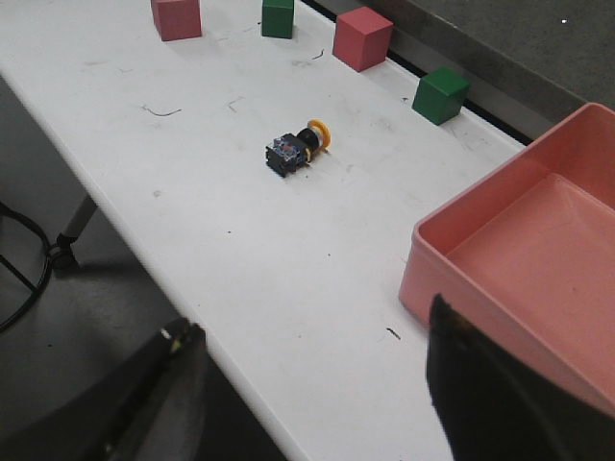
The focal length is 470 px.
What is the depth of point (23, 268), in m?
1.275
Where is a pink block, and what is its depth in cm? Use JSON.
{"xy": [363, 33], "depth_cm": 66.6}
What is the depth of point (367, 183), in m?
0.567
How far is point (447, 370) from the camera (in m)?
0.101
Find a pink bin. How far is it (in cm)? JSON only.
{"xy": [517, 252], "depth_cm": 51.0}
